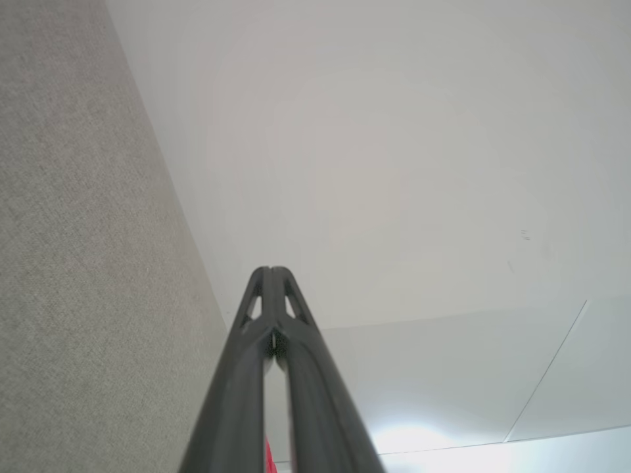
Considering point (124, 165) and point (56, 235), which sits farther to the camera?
point (124, 165)

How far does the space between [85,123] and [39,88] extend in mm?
42

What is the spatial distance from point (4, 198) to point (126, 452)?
18.9 centimetres

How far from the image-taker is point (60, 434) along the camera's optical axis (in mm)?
162

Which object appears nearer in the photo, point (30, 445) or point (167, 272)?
point (30, 445)

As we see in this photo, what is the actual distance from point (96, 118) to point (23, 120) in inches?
2.96

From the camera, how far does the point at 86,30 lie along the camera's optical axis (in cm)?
23.3

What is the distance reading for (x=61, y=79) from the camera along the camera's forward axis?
0.192 meters

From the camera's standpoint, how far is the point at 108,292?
0.213 meters

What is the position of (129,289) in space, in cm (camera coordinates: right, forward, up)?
(-14.7, 24.0, -4.2)

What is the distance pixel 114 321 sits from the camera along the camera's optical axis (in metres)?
0.215

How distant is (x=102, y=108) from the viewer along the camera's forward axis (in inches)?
9.33

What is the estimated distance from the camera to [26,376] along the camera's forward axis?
145 mm

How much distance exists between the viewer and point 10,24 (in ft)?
0.505

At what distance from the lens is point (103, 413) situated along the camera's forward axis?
0.637 feet

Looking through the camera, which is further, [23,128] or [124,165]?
[124,165]

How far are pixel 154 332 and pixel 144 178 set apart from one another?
0.146 metres

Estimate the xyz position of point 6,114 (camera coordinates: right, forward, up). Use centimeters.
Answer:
(-16.4, 14.6, 6.5)

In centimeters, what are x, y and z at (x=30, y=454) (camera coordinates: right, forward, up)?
(-14.4, 14.3, -11.2)

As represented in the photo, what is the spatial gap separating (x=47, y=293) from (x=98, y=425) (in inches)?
3.70

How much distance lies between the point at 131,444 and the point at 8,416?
4.23 inches

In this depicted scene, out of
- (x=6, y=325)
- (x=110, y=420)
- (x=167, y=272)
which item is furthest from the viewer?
(x=167, y=272)

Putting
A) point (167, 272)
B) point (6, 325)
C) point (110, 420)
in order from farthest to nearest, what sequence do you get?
point (167, 272) → point (110, 420) → point (6, 325)
